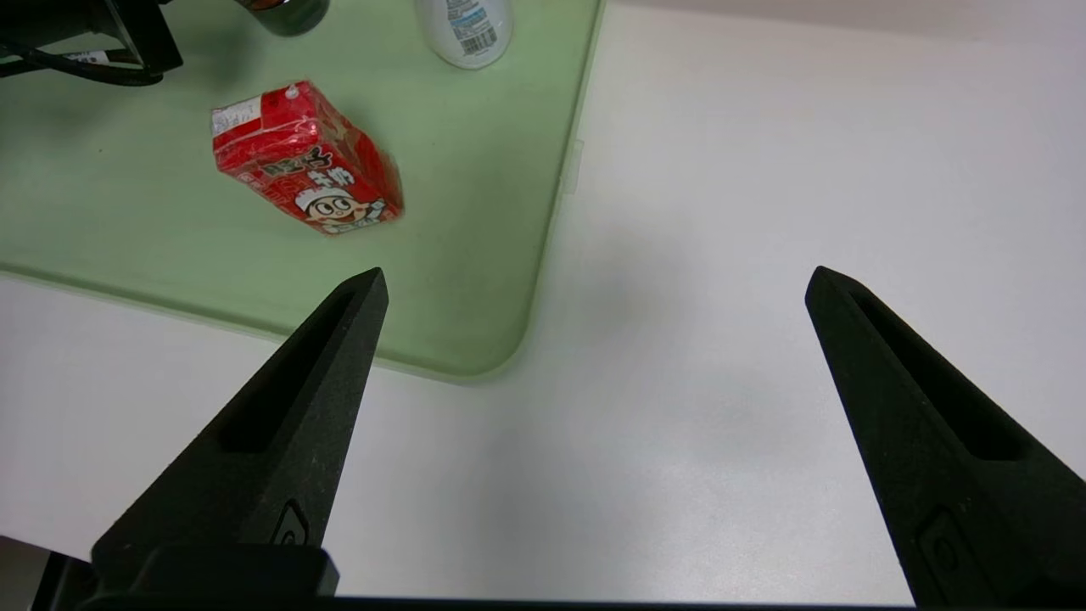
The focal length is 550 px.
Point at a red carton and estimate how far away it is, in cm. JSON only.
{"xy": [292, 149], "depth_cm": 22.5}
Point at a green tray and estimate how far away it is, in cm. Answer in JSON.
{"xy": [130, 226], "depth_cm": 32.7}
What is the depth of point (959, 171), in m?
0.28
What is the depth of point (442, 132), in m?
0.31
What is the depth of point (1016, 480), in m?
0.07
